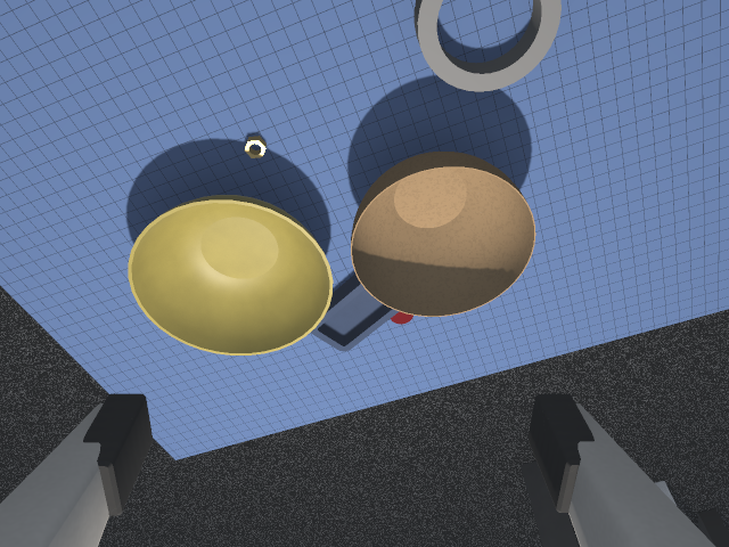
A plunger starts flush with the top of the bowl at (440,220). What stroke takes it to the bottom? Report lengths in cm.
7.9
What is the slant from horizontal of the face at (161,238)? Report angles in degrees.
53
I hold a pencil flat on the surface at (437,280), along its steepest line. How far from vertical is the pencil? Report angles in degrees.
25
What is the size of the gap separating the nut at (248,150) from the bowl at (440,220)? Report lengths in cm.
9.3
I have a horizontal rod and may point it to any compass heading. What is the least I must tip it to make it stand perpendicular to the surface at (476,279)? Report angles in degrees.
17
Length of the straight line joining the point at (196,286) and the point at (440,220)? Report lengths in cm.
24.6
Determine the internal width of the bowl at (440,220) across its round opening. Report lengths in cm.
14.8
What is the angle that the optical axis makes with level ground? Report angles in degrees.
51
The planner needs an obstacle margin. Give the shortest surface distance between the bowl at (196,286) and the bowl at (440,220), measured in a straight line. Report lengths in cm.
2.5
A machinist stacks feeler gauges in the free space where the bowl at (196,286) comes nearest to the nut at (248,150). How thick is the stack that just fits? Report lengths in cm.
3.3
